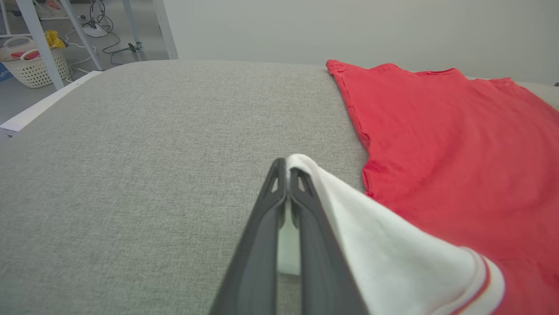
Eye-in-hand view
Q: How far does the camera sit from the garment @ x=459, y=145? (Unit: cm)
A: 22.2 centimeters
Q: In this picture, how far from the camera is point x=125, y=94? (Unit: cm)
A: 28.2 centimeters
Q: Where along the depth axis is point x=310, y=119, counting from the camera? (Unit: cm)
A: 24.5 centimeters
